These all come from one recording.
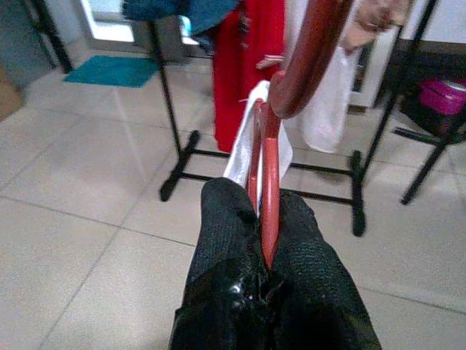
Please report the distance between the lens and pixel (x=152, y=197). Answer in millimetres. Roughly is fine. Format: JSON {"value_mm": 1071}
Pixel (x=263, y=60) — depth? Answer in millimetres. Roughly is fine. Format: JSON {"value_mm": 671}
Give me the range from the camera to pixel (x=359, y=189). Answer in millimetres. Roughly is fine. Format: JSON {"value_mm": 1006}
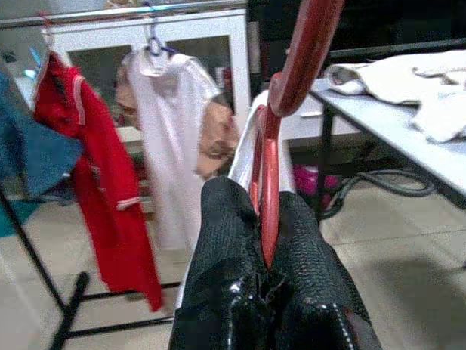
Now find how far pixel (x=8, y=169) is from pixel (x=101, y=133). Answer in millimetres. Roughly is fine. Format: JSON {"value_mm": 262}
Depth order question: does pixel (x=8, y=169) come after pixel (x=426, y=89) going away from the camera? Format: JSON {"value": true}
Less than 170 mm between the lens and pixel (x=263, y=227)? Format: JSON {"value": true}
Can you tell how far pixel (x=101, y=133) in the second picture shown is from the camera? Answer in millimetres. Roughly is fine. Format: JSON {"value_mm": 601}
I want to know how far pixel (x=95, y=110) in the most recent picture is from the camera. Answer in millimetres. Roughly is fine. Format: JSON {"value_mm": 587}
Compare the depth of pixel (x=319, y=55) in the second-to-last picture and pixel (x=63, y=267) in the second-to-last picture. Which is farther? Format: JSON {"value": "pixel (x=63, y=267) in the second-to-last picture"}
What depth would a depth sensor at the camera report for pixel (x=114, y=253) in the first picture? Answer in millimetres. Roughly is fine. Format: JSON {"value_mm": 936}
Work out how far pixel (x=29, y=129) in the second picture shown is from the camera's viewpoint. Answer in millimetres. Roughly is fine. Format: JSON {"value_mm": 567}
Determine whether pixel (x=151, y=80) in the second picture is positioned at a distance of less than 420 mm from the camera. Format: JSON {"value": false}
